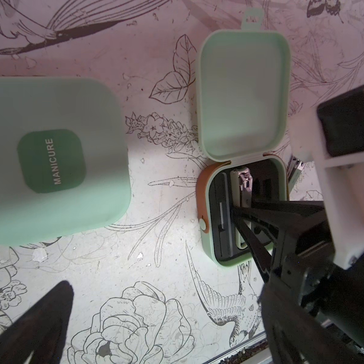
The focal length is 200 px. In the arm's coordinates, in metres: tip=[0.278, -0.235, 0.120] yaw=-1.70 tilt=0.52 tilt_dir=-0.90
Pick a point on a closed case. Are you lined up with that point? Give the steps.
Closed case: pixel (38, 158)
Where the gripper would land: (126, 223)
Gap right in the image: about -0.064 m
Gap up in the image: about 0.059 m
Image right, in the arm's axes = (cos(yaw), sin(yaw)) = (cos(-1.70), sin(-1.70)) = (-0.129, -0.992)
Image up, in the arm's axes = (-sin(yaw), cos(yaw)) = (0.992, -0.129)
Move = gap right * image right + gap up * image up = -0.064 * (-0.129, -0.992) + 0.059 * (0.992, -0.129) = (0.067, 0.056) m
New position = tip + move = (0.278, -0.235) + (0.067, 0.056) = (0.345, -0.179) m
Length of the move = sqrt(0.067^2 + 0.056^2) = 0.087 m
Lined up (within 0.02 m)? 0.087 >= 0.02, so no
